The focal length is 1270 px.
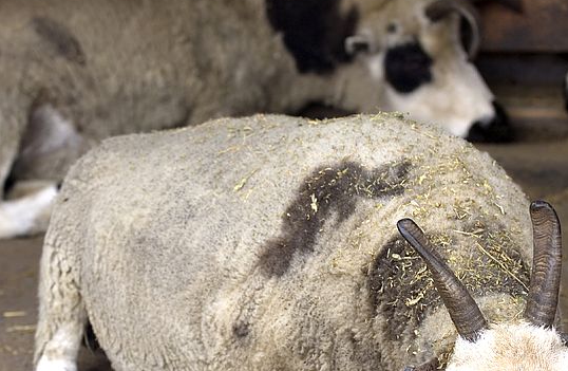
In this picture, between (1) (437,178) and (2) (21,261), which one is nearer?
(1) (437,178)

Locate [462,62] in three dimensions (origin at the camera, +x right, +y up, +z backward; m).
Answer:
(1.15, 0.78, -8.15)

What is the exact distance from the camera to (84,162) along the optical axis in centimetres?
486

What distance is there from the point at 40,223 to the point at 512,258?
377 centimetres

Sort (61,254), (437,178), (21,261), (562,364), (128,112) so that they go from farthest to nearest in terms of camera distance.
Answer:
(128,112)
(21,261)
(61,254)
(437,178)
(562,364)

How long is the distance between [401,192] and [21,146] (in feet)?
12.9

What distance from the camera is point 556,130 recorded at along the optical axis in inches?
311

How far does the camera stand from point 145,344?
432cm

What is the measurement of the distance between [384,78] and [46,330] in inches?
161

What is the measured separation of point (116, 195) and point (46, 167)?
2986mm

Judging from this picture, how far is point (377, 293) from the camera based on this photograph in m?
3.64

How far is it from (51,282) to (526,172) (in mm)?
3526

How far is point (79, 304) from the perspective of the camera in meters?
4.76

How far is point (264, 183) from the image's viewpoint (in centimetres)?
405

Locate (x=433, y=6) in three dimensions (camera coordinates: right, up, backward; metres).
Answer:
(0.93, 1.11, -7.92)

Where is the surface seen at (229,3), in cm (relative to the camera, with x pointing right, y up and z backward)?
(-34, 114, -797)

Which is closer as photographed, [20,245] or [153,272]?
[153,272]

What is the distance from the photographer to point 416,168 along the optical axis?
3.87m

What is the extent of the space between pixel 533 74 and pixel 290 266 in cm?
492

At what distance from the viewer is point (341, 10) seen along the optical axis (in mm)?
8206

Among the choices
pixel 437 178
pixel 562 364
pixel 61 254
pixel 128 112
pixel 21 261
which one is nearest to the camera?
pixel 562 364

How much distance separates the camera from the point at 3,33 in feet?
23.4

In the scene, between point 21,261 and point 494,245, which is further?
point 21,261
